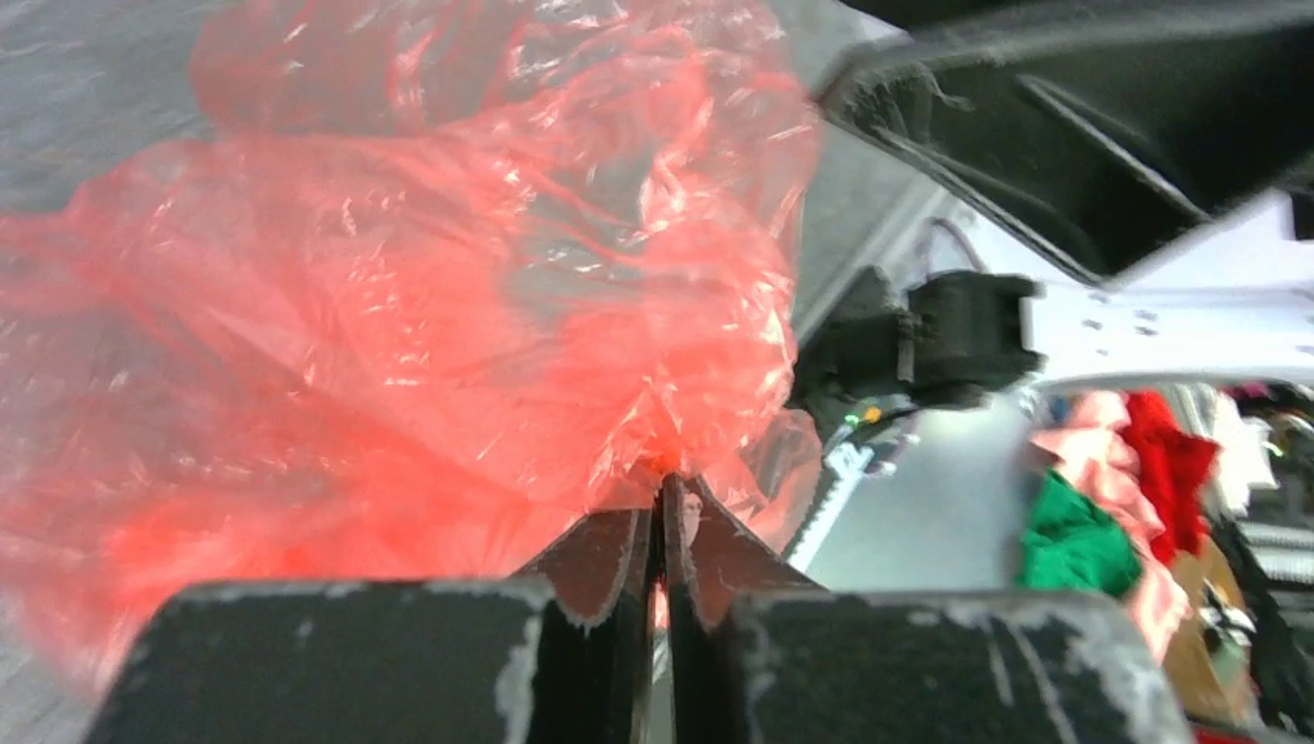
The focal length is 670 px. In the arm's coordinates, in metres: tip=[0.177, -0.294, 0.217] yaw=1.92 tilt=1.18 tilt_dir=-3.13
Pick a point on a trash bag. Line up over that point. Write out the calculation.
Trash bag: at (244, 380)
Spot straight below the gripper: (383, 478)
Gap right in the image ≈ -0.060 m
Gap up in the image ≈ 0.037 m
Image right, in the arm's axes = (cos(yaw), sin(yaw)) = (cos(1.92), sin(1.92)) = (-0.342, 0.940)
Image up, in the arm's axes = (-sin(yaw), cos(yaw)) = (-0.940, -0.342)
Move = gap right × image right + gap up × image up = -0.060 × (-0.342, 0.940) + 0.037 × (-0.940, -0.342) = (-0.014, -0.069) m
New position = tip + move = (0.177, -0.294) + (-0.014, -0.069) = (0.163, -0.363) m
Distance to move = √((-0.014)² + (-0.069)²) = 0.070 m
Lined up to begin with (within 0.02 m)? 0.070 ≥ 0.02, so no
